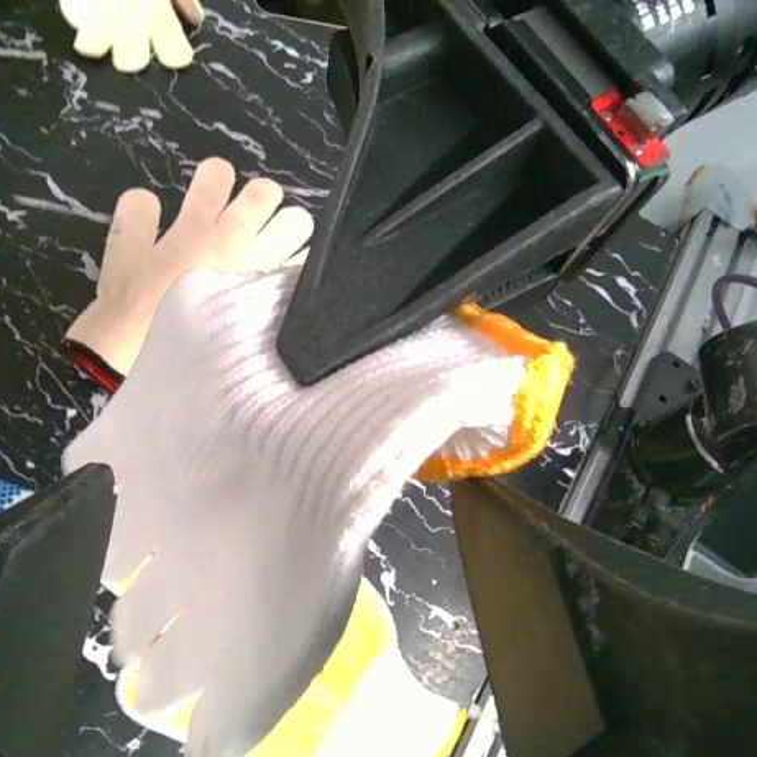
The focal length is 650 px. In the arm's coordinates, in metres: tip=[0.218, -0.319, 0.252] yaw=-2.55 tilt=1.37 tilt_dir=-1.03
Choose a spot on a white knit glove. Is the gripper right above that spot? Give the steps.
White knit glove: pixel (258, 480)
Going straight down, the gripper lands at: (281, 480)
Gap right in the picture ≈ -0.007 m
Gap up in the picture ≈ -0.003 m
Picture right, in the arm's axes = (cos(yaw), sin(yaw)) = (cos(-2.55), sin(-2.55)) = (-0.830, -0.558)
Picture up, in the arm's axes = (-sin(yaw), cos(yaw)) = (0.558, -0.830)
Move = gap right × picture right + gap up × picture up = -0.007 × (-0.830, -0.558) + (-0.003) × (0.558, -0.830) = (0.004, 0.006) m
Goal = tip + move = (0.218, -0.319) + (0.004, 0.006) = (0.222, -0.313) m
Distance to move = √(0.004² + 0.006²) = 0.007 m
Lined up (within 0.02 m)? 0.007 < 0.02, so yes
